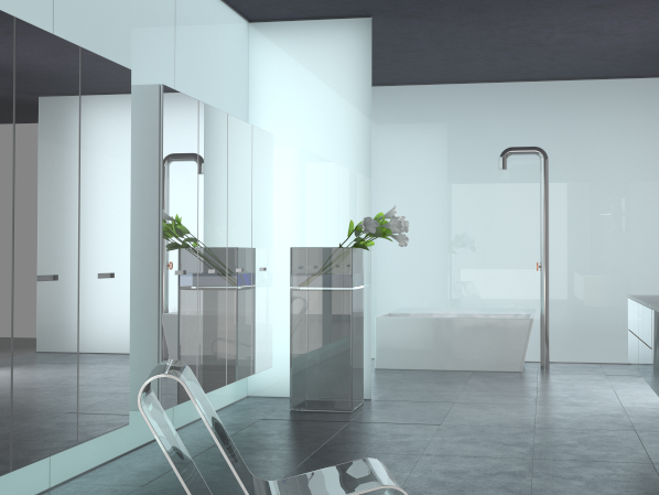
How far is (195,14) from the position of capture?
8402mm

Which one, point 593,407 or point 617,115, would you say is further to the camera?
point 617,115

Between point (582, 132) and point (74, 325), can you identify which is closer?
point (74, 325)

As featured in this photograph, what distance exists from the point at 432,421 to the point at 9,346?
4.42 m

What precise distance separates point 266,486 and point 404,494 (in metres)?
0.79

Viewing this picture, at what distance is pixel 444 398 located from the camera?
9.68 metres

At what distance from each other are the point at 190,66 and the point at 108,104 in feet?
8.35

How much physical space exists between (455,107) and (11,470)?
9.55 metres

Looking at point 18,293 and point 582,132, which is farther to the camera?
point 582,132

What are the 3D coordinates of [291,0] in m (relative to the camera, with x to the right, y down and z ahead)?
(-0.35, -2.30, 9.08)

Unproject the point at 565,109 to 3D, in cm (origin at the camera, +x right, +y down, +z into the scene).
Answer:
(316, -184, 1294)

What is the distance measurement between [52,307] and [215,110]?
9.61 ft

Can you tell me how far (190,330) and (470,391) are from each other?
3990 mm

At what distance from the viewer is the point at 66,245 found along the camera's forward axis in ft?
17.5

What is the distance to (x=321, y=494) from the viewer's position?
4640 mm

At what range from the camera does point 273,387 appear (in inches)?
386

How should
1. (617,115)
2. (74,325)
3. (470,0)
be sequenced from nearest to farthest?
(74,325)
(470,0)
(617,115)

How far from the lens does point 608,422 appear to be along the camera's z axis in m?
8.23

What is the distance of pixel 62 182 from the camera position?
528 cm

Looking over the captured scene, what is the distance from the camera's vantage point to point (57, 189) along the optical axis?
5.23 m

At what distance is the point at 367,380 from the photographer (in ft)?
31.5

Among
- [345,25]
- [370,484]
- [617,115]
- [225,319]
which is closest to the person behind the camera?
[370,484]

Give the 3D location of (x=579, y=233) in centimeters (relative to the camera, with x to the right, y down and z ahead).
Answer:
(332, -19, 1289)
